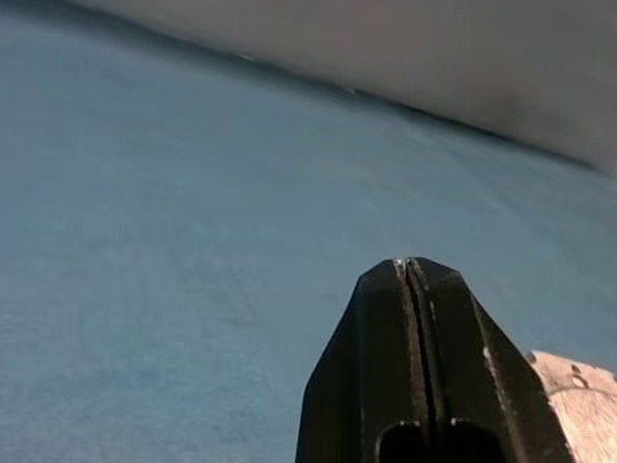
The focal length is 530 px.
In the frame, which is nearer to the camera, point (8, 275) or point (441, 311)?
point (441, 311)

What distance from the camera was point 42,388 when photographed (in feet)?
0.50

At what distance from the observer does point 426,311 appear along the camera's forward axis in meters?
0.08

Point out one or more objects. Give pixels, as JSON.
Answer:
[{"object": "lid", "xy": [612, 442]}]

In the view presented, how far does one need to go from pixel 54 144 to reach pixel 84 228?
0.07 m

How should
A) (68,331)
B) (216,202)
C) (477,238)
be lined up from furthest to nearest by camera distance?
1. (477,238)
2. (216,202)
3. (68,331)

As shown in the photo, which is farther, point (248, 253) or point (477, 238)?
point (477, 238)

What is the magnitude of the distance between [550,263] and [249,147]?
0.23m

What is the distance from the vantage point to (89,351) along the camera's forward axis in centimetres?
16.8

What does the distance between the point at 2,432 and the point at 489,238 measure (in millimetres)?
314

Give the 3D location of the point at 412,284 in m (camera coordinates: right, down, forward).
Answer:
(0.016, 0.008, 0.083)

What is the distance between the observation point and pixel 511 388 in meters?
0.07

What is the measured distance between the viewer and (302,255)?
25.9 cm

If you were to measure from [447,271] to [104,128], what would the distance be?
0.26 m

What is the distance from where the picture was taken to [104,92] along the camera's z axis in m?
0.34

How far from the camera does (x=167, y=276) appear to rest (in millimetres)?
209

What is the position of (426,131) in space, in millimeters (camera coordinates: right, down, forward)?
(129, -109, 569)

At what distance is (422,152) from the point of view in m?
0.49
